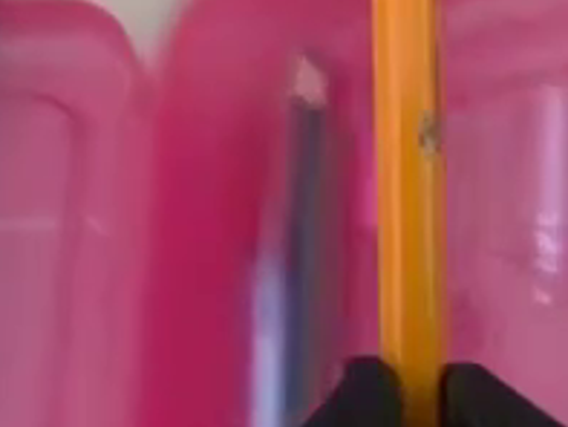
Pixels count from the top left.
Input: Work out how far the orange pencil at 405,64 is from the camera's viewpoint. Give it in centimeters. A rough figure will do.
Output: 10 centimeters
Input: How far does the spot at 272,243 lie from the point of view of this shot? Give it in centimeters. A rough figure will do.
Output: 22 centimeters
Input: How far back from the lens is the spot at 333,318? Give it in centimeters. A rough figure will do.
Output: 21 centimeters
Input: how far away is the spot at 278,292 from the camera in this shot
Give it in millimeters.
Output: 216 millimeters
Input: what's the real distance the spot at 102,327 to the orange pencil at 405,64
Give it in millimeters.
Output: 132 millimeters
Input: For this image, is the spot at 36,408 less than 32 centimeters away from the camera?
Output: yes
